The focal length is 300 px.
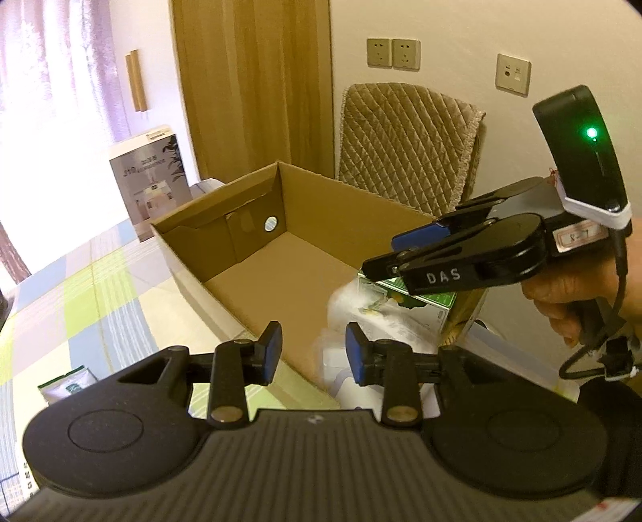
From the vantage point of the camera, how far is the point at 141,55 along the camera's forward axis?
25.17 inches

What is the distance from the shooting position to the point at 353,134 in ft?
2.72

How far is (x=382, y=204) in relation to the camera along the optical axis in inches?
13.11

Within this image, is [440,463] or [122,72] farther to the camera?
[122,72]

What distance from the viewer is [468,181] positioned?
0.66m

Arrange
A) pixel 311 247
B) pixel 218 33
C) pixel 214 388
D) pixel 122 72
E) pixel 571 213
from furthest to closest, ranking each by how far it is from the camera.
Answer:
pixel 122 72 → pixel 218 33 → pixel 311 247 → pixel 571 213 → pixel 214 388

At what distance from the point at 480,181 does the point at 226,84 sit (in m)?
0.69

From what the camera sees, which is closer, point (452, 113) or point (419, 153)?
point (452, 113)

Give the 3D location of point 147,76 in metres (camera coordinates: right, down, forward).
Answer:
(-0.505, -0.537, 0.668)

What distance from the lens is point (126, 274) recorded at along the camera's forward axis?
44.2cm

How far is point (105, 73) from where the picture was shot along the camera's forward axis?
0.88m

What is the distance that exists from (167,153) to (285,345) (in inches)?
15.29

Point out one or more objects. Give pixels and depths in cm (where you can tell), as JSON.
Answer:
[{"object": "green-and-white carton", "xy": [431, 301]}, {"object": "grey humidifier carton", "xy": [154, 180], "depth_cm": 47.2}, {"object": "green-and-white sachet", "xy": [68, 385]}, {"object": "quilted chair", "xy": [405, 152], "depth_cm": 73.5}, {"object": "open cardboard box", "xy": [257, 188], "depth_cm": 41.6}]

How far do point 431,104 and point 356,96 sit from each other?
0.23 m

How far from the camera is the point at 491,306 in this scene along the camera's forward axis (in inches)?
32.77

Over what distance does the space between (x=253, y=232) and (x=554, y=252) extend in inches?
15.70

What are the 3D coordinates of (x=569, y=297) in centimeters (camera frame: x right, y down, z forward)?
(14.2, 2.3, 12.2)

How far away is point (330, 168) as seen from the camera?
3.396ft
